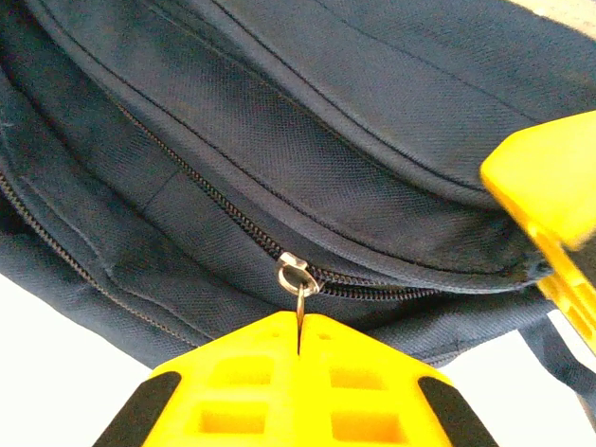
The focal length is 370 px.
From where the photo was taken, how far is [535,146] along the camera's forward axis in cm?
8.6

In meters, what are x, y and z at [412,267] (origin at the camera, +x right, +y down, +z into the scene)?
(0.032, 0.012, 0.103)

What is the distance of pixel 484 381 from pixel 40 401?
0.729 ft

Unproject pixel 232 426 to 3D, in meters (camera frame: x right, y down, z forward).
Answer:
(-0.011, 0.034, 0.061)

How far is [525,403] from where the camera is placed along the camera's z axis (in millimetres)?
215

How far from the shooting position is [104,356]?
6.43 inches

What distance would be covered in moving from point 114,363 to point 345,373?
134 mm

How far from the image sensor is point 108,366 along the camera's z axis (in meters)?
0.163

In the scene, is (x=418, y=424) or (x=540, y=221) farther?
(x=540, y=221)

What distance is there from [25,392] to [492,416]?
0.770 ft

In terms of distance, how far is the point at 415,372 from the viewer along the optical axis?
65 mm

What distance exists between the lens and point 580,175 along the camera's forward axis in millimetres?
73

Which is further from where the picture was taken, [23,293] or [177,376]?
[23,293]

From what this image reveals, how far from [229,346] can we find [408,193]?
6.5 cm

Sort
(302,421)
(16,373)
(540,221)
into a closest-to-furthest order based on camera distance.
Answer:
(302,421)
(540,221)
(16,373)

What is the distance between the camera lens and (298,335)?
0.268ft

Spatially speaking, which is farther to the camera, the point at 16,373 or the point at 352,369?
the point at 16,373

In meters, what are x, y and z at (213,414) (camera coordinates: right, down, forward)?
(-0.014, 0.031, 0.060)

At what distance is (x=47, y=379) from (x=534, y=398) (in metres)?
0.256

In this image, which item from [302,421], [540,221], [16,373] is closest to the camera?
[302,421]

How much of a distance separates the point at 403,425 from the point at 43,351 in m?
0.164

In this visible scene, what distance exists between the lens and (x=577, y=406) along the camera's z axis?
22.5 centimetres

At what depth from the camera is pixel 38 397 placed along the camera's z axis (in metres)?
0.156
